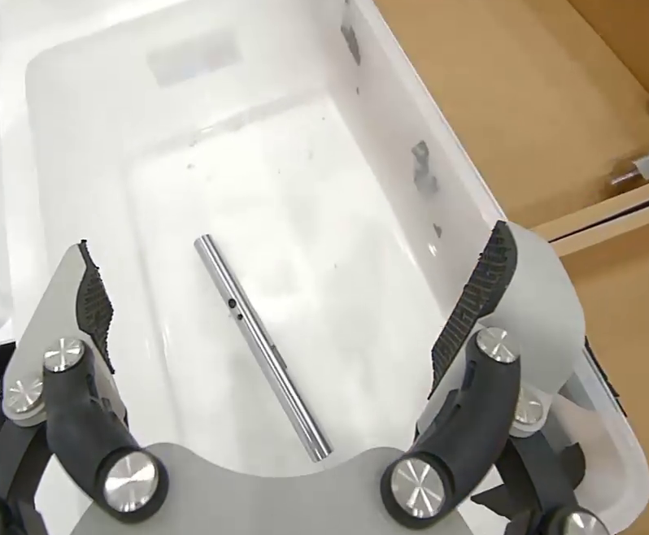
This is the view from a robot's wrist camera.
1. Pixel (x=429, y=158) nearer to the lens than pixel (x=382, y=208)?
Yes.
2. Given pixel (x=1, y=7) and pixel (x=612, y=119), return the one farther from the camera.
pixel (x=1, y=7)
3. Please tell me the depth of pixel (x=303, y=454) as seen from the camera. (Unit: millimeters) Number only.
236
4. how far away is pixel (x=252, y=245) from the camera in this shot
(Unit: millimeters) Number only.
268
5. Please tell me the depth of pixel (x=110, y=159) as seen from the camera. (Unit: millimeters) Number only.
287
